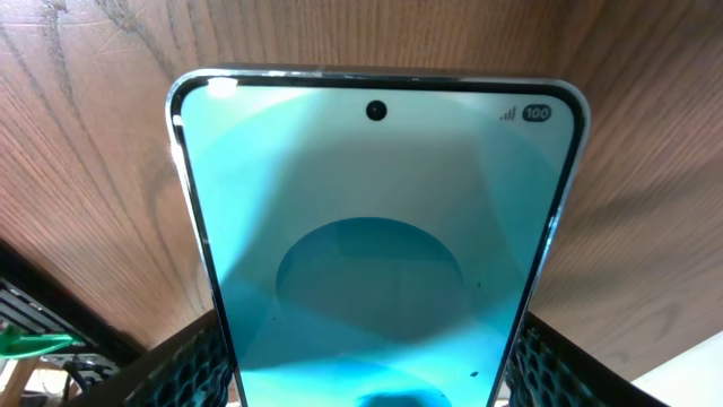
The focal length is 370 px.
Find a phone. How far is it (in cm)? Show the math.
Location: (377, 182)
Endpoints: (197, 237), (551, 237)
Size in pixels = 551 - 197 = 354 px
Physical size ≈ 7.1 cm
Depth = focal length × physical size / size in pixels = 370 × 7.1 / 354 = 7.4 cm
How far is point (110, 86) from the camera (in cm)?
19.4
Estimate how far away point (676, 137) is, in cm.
22.0
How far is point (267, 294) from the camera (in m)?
0.08
